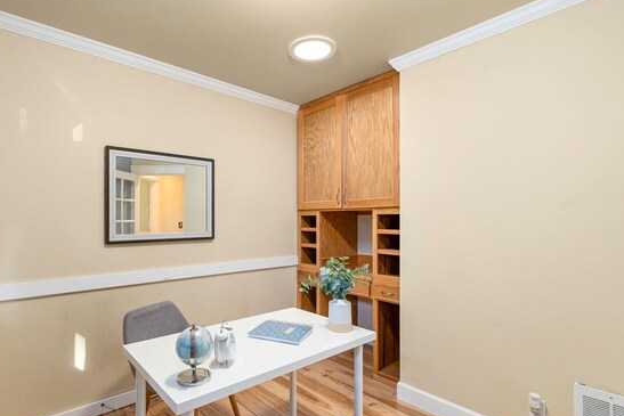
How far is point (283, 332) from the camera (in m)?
1.636
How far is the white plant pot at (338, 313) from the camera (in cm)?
165.6
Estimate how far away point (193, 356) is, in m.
1.188
